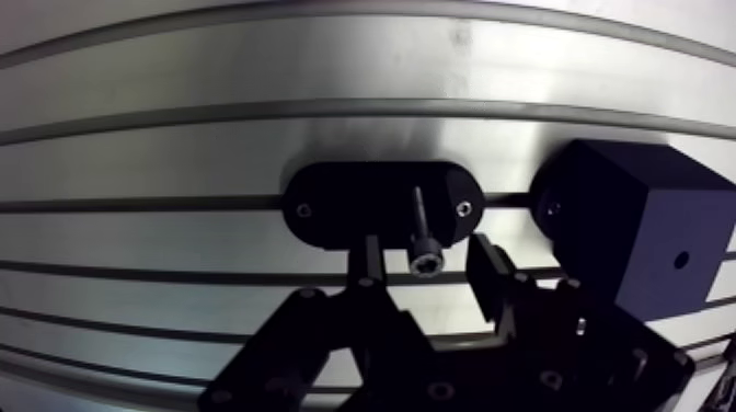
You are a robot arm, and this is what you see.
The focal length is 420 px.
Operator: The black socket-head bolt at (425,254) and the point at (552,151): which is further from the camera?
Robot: The point at (552,151)
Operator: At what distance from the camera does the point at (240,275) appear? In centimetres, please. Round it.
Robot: Approximately 25 centimetres
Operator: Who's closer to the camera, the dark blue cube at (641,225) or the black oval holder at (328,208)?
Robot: The dark blue cube
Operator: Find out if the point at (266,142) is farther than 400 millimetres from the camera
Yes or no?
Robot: No
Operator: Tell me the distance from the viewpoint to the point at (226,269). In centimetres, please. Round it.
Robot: Approximately 24 centimetres
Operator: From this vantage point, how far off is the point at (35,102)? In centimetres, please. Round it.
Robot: Approximately 20 centimetres
